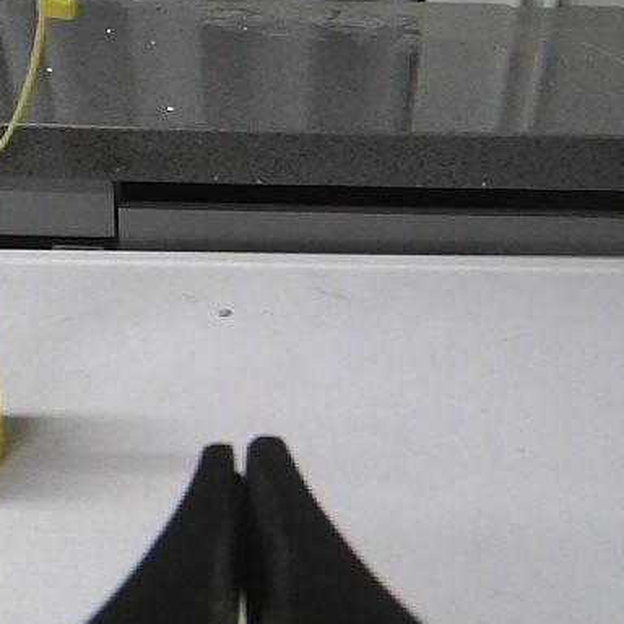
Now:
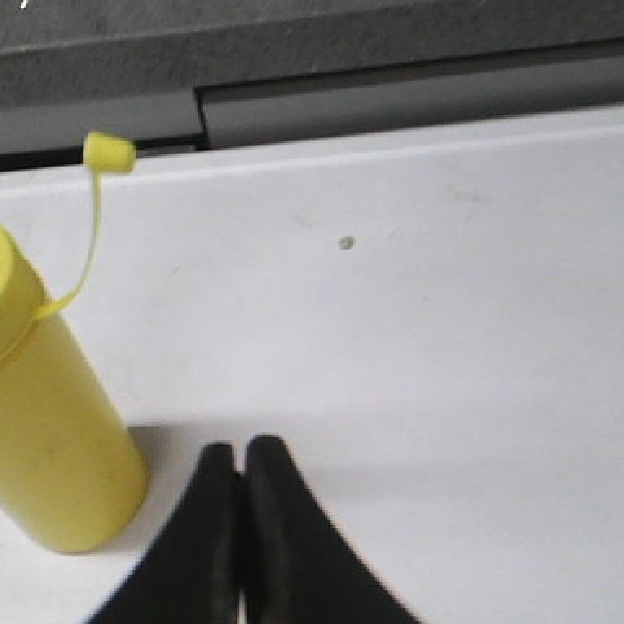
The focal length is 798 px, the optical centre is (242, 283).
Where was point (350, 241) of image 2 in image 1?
[228, 312]
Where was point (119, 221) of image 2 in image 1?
[25, 283]
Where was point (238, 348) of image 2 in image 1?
[115, 370]
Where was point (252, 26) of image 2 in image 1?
[169, 133]
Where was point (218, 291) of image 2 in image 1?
[106, 333]
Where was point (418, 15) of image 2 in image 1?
[300, 144]
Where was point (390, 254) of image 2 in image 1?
[263, 322]
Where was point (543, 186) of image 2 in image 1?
[394, 293]
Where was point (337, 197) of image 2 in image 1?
[223, 285]
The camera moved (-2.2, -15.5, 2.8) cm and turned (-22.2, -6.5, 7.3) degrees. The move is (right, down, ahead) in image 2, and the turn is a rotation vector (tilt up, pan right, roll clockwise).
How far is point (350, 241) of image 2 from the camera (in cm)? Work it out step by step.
Match in image 1: (228, 312)
Lens distortion: small
Without the rotation = (228, 312) rotated by (22.2, 6.5, -7.3) degrees = (305, -14)
Parallax in y = -14 - 241 = -255 px
Pixels from centre = -14 - 283 = -297 px
Depth = (focal length × move down - pixels from centre × move ahead) / parallax = (798 × (-15.5) - (-297) × 2.8) / (-255) = (-12369 - (-831.6)) / (-255) = -11537.4 / (-255) = 45.2 cm
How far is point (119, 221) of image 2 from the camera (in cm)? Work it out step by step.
Match in image 1: (25, 283)
Lens distortion: small
Without the rotation = (25, 283) rotated by (22.2, 6.5, -7.3) degrees = (90, -14)
Parallax in y = -14 - 221 = -235 px
Pixels from centre = -14 - 283 = -297 px
Depth = (focal length × move down - pixels from centre × move ahead) / parallax = (798 × (-15.5) - (-297) × 2.8) / (-235) = (-12369 - (-831.6)) / (-235) = -11537.4 / (-235) = 49.1 cm
